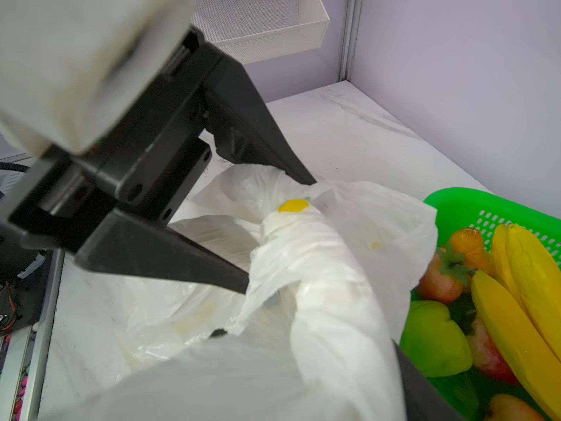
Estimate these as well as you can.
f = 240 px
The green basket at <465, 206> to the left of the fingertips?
no

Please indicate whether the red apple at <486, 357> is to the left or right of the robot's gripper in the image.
right

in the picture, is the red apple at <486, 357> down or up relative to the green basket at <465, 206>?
down

